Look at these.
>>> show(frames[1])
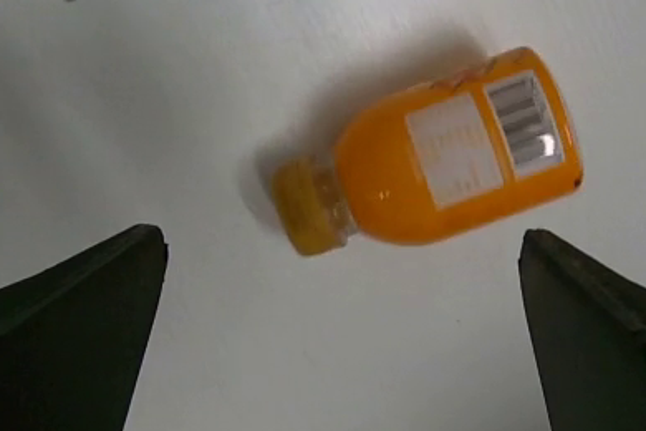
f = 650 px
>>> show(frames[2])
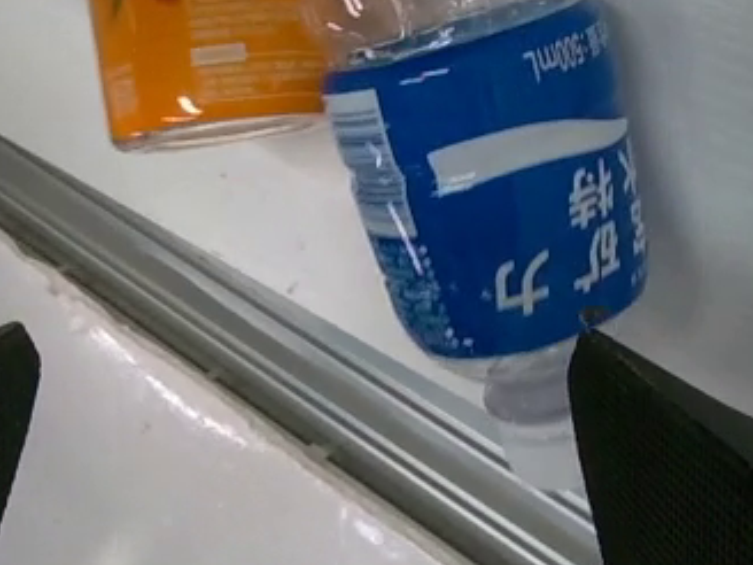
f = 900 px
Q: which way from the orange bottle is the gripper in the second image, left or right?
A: right
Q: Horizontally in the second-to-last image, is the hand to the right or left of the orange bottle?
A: left
